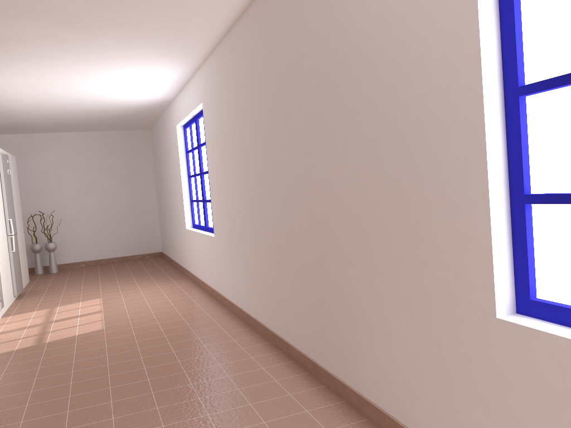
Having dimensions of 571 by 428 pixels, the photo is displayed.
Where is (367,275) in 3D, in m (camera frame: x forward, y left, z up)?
(2.35, -0.39, -0.29)

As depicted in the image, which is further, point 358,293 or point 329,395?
point 329,395

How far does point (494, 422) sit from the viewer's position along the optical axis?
1661mm

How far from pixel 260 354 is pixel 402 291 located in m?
1.75

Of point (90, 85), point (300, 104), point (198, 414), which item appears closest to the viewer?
point (198, 414)

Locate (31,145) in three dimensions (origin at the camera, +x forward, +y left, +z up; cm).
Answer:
(886, 455, 122)

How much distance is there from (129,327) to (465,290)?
11.9ft

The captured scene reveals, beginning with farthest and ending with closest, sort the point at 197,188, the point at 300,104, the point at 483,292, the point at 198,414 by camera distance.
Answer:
the point at 197,188 > the point at 300,104 > the point at 198,414 > the point at 483,292

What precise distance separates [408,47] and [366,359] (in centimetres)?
146

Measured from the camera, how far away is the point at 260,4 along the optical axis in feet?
10.9

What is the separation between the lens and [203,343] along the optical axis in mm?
3937

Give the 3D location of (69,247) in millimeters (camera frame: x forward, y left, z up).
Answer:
(9129, 3979, -612)

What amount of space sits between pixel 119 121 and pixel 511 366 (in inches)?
311

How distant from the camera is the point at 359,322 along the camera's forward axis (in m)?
2.47

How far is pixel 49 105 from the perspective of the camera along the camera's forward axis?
646 cm

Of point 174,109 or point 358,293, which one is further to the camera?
point 174,109

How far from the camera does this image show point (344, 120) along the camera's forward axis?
2411mm

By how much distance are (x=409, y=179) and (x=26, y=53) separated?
3.72m

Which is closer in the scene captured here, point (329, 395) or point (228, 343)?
point (329, 395)

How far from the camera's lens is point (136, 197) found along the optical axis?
9.54 meters

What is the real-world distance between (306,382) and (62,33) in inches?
123

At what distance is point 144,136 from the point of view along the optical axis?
957 cm

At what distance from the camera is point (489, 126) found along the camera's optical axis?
158cm
